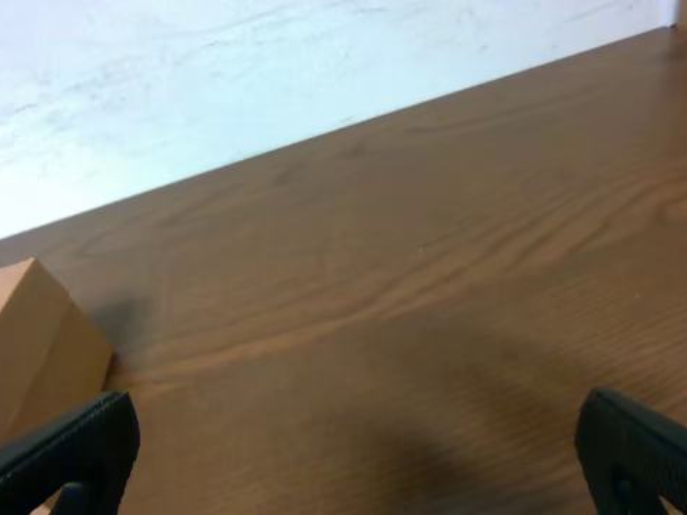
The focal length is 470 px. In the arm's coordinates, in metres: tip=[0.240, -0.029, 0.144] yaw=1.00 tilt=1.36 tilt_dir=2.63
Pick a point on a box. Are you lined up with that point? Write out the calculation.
Box: at (6, 352)
Where the gripper would land if it went straight down: below the image
Offset right in the image ≈ -0.225 m
Offset up in the image ≈ 0.121 m
Image right, in the arm's axes = (cos(yaw), sin(yaw)) = (cos(1.00), sin(1.00)) = (0.540, 0.841)
Image up, in the arm's axes = (-sin(yaw), cos(yaw)) = (-0.841, 0.540)
Move = offset right * image right + offset up * image up = -0.225 * (0.540, 0.841) + 0.121 * (-0.841, 0.540) = (-0.223, -0.124) m
New position = tip + move = (0.240, -0.029) + (-0.223, -0.124) = (0.017, -0.153) m
Distance to move = sqrt((-0.223)^2 + (-0.124)^2) = 0.255 m
Lined up (within 0.02 m)? 0.255 >= 0.02, so no
